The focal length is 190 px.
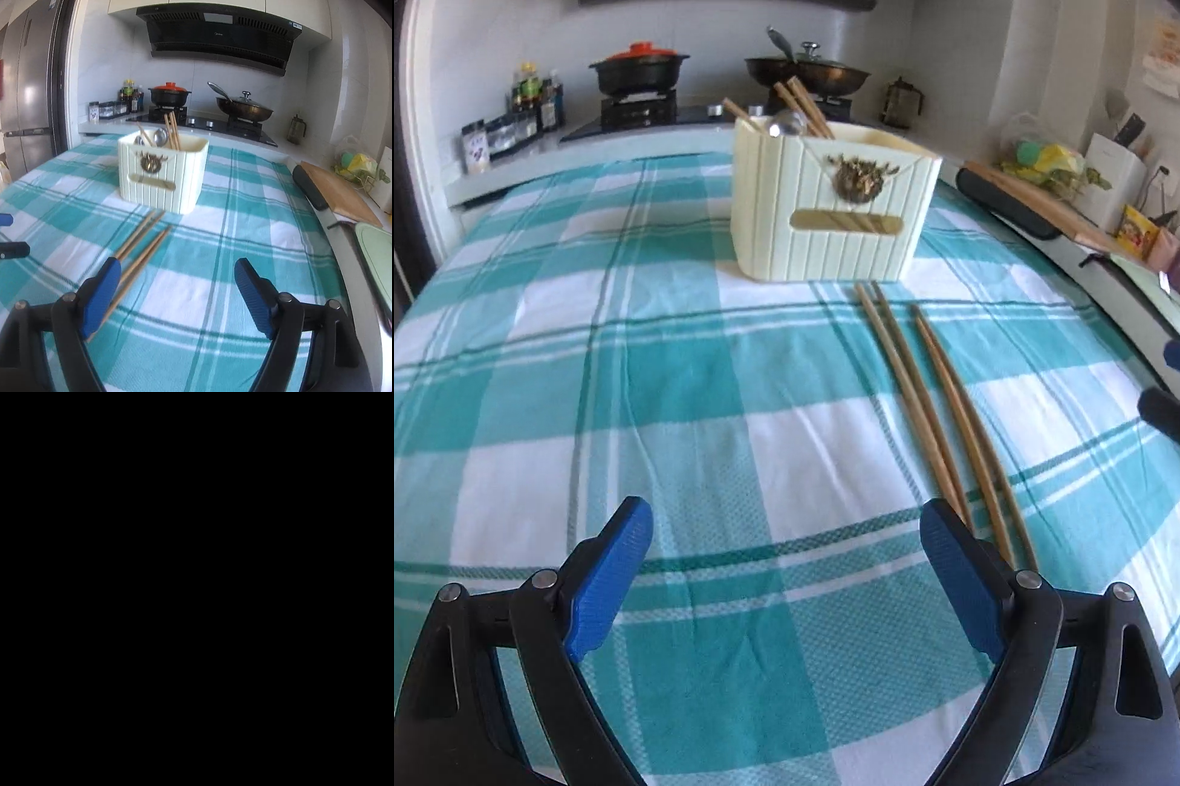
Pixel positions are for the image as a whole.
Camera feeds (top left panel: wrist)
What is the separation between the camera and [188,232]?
1.046 feet

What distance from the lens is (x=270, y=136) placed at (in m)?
1.047

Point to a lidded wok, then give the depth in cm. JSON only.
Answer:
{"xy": [243, 109], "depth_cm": 81.6}

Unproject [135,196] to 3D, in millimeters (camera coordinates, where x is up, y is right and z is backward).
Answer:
(0, -120, -357)

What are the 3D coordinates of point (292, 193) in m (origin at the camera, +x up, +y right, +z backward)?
(0.013, 0.305, -0.528)

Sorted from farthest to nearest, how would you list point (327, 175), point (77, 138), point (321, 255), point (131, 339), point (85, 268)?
1. point (77, 138)
2. point (327, 175)
3. point (321, 255)
4. point (85, 268)
5. point (131, 339)

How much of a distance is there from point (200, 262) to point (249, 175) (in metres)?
0.391

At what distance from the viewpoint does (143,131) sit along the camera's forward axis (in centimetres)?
39.8

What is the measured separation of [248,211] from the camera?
0.396 m

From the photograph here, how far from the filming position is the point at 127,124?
0.787m

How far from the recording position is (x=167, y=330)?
0.168 metres

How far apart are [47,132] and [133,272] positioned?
3.455 feet

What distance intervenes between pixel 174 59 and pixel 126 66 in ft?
1.138

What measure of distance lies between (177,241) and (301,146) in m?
1.099

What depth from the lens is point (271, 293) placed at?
7.4 centimetres

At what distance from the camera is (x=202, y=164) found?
1.131 feet

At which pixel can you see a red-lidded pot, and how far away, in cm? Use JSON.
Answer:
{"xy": [169, 93], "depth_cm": 88.5}

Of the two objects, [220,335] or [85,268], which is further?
[85,268]

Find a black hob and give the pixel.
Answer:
(204,124)

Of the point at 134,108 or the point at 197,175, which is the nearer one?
the point at 197,175
